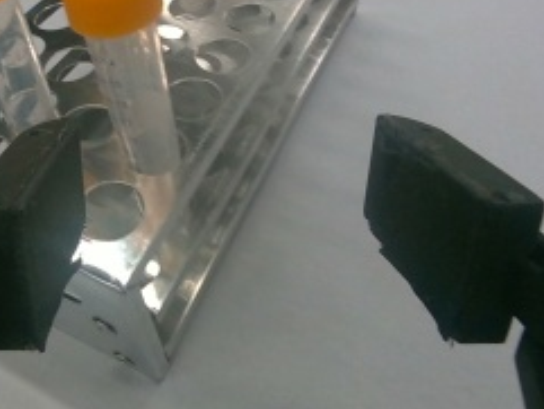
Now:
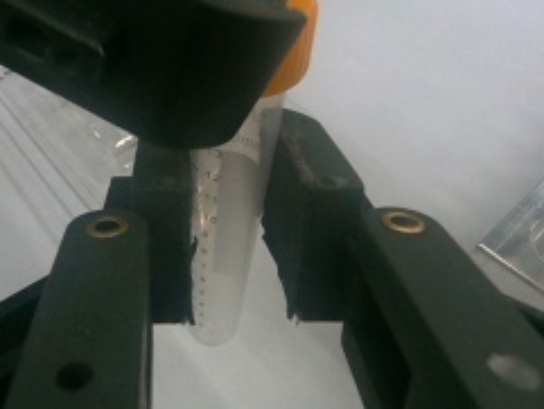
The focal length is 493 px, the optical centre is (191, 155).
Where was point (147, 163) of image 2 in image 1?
on the gripper
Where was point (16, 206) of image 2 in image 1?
out of view
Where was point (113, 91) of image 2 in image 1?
moved
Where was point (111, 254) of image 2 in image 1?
on the gripper
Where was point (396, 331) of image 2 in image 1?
on the gripper
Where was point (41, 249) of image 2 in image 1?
out of view
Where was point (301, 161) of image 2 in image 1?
on the gripper
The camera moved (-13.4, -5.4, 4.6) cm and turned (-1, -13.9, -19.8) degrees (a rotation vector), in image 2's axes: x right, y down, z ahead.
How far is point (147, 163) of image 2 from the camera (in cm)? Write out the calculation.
Same point in image 1: it moves with the camera, so can't triangulate
Estimated depth ≈ 8.0 cm
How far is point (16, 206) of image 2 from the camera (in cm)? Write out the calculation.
Same point in image 1: out of view, so can't triangulate
Estimated depth ≈ 22.7 cm
